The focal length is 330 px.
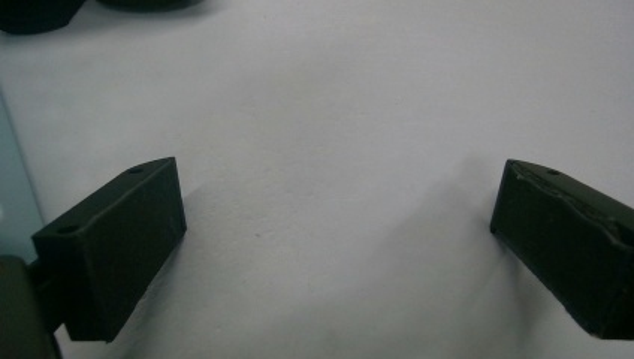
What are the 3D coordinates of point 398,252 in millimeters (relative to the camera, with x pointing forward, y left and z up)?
(96, -24, -21)

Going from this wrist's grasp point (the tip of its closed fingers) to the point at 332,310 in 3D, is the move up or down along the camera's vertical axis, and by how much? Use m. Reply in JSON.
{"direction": "down", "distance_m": 0.034}

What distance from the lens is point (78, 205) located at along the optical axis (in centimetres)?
6.3

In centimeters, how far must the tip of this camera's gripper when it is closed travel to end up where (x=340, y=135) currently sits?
1.7

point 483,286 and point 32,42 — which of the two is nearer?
point 483,286

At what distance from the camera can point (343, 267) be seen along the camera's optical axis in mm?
94

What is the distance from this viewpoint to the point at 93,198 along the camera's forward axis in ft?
0.215

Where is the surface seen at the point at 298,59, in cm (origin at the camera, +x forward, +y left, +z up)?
(12.5, 0.7, 4.7)

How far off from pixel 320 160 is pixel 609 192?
95mm

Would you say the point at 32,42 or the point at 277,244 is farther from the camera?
the point at 32,42

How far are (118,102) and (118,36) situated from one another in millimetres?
32

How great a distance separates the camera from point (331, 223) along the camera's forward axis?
0.324ft

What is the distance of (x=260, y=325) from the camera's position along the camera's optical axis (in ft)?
0.285

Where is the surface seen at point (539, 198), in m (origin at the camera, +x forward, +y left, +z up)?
(0.072, -0.050, -0.004)

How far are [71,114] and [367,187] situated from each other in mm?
105

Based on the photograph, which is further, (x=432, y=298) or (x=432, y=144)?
(x=432, y=144)

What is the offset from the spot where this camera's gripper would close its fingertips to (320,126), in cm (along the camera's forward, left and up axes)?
(0.1, 0.9, 2.0)

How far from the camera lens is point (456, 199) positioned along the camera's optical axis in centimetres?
10.3

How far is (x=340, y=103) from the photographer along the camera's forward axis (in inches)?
4.60

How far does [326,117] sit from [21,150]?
0.102 meters

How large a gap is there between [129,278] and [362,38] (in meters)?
0.116

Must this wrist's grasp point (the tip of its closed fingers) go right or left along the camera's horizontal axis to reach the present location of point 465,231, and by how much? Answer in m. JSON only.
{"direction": "right", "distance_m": 0.036}

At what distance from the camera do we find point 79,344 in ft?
0.251

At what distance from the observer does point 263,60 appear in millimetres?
124

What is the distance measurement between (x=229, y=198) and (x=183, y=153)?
2.3cm
